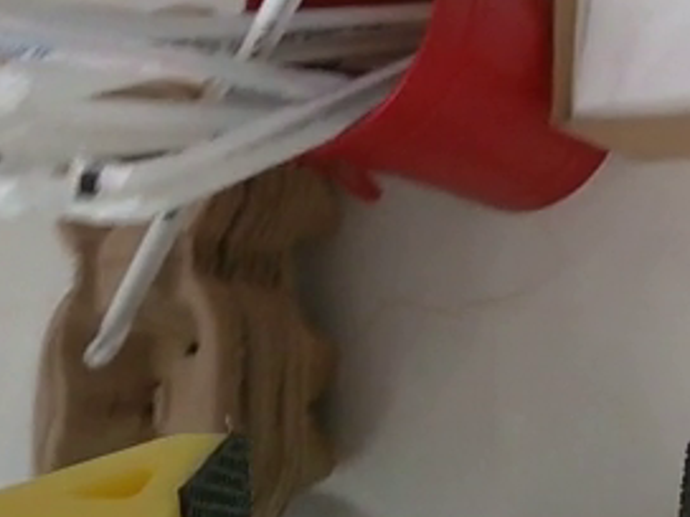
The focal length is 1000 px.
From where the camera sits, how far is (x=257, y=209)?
405mm

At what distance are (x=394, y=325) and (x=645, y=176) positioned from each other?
5.09 inches

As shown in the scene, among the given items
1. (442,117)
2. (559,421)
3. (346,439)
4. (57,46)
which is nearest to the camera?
(57,46)

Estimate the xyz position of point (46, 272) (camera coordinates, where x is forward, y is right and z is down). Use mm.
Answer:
(635, -180, 6)

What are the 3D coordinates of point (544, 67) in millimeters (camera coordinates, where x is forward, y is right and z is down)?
(337, 69, -66)

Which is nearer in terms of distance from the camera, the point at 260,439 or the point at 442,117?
the point at 442,117

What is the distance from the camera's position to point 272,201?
0.409 m

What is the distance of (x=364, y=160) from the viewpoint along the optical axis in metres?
0.329

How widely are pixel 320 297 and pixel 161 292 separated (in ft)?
0.291

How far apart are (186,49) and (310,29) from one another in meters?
0.050

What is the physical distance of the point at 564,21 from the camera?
33.1 centimetres

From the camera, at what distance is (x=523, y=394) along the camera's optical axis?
0.381 meters

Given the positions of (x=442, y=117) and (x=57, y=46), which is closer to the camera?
(x=57, y=46)

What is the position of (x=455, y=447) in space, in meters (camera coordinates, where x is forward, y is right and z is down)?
(0.399, 0.044, 0.073)

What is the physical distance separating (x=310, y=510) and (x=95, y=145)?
0.693 ft

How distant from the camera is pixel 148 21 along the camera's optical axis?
30.5 cm

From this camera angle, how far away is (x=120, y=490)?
8.5cm

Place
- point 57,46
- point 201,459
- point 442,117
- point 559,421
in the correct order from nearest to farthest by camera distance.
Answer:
1. point 201,459
2. point 57,46
3. point 442,117
4. point 559,421

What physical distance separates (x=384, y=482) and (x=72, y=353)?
139 millimetres

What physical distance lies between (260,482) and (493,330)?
10.4 centimetres

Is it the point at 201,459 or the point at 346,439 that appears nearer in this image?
the point at 201,459

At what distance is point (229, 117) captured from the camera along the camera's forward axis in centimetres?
31.3

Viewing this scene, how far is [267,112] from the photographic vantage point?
318 mm
